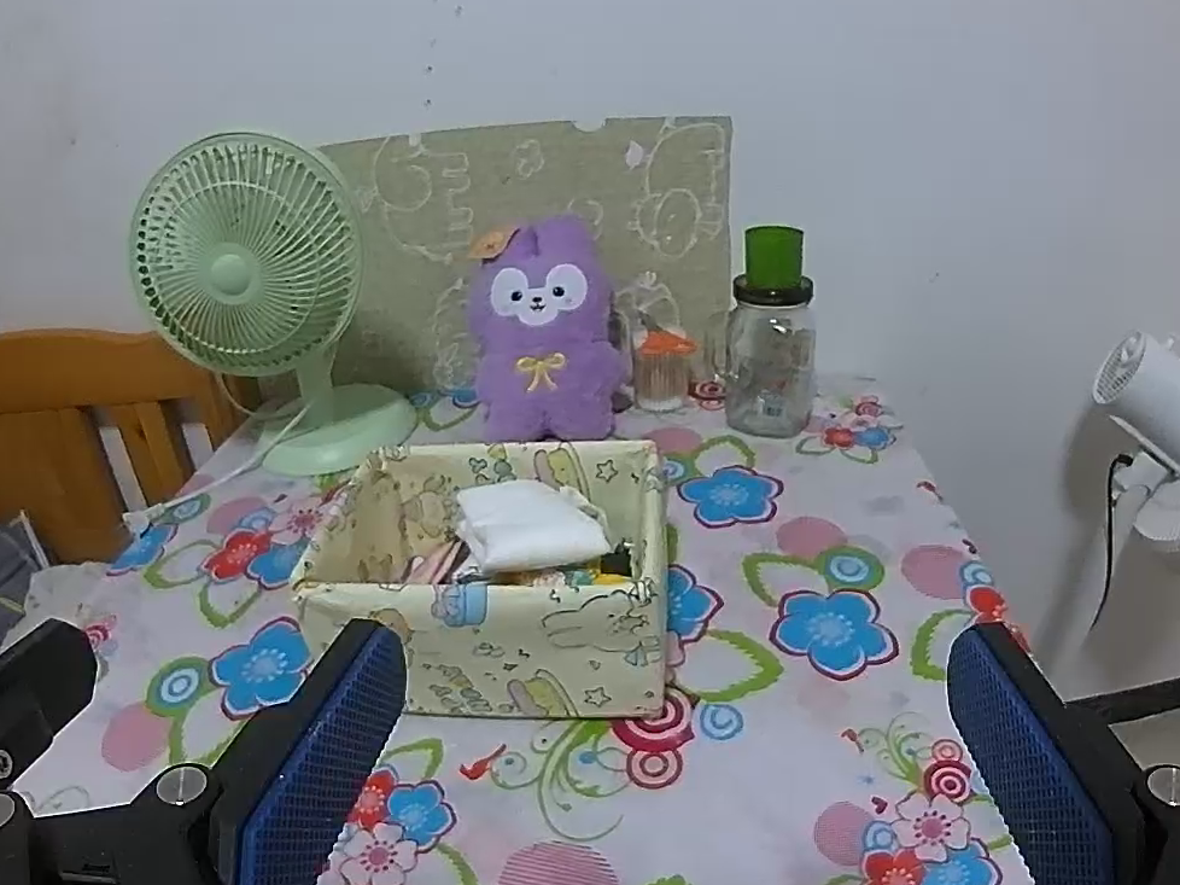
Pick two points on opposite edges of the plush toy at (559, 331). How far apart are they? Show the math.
Physical span ≈ 12.1 cm
Edges: (482, 348), (608, 321)
Apparent span = √((608 - 482)² + (348 - 321)²) = 129 px
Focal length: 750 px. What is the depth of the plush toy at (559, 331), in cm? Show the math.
Depth = focal length × physical span / apparent span = 750 × 12.1 / 129 = 70.3 cm
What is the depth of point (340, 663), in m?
0.095
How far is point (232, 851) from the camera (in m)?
0.061
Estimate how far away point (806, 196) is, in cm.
73.3
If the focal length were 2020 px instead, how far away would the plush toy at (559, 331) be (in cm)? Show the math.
Depth = focal length × physical span / apparent span = 2020 × 12.1 / 129 = 189.5 cm
